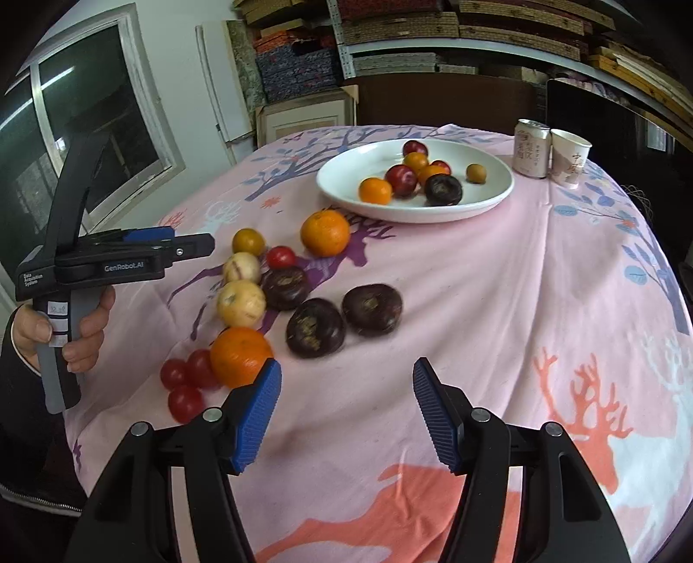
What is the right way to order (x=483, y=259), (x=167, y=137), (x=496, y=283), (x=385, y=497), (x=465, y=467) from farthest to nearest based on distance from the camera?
(x=167, y=137) > (x=483, y=259) > (x=496, y=283) > (x=385, y=497) > (x=465, y=467)

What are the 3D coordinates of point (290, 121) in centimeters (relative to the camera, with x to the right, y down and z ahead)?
(-31.5, -94.5, 121.0)

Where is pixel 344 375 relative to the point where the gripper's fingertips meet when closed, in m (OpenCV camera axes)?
(-0.004, 0.017, 0.045)

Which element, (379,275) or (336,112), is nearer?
(379,275)

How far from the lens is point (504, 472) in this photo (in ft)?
0.158

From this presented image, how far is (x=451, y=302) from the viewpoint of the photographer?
198 mm

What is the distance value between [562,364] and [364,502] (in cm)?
15.7

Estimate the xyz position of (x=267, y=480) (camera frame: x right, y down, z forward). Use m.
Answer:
(-0.048, 0.110, 0.125)

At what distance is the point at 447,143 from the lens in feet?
1.203

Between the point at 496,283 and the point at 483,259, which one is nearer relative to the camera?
the point at 496,283

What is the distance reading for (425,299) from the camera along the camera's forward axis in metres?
0.205

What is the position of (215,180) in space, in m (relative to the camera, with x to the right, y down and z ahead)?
(-0.302, -0.261, 0.513)

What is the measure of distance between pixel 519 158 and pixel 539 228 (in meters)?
0.176

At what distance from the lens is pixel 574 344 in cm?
14.5

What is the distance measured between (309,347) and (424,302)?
94 millimetres

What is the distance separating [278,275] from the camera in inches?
8.86

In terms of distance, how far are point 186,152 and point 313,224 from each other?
1.365 meters

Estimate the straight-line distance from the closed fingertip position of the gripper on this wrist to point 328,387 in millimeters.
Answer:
49

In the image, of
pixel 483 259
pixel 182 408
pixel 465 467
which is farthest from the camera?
pixel 483 259

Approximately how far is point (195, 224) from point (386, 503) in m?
0.445

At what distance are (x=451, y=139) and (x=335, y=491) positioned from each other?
0.596m

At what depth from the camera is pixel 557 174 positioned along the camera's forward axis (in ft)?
0.962

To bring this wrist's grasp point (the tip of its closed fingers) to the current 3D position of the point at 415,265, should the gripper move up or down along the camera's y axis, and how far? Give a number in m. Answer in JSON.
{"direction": "up", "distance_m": 0.063}

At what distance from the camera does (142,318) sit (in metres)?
0.250

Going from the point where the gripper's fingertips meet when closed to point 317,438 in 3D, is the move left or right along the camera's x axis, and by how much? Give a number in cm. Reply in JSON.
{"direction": "left", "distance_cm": 2.0}

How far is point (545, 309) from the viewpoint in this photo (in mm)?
171

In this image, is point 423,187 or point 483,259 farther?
point 423,187
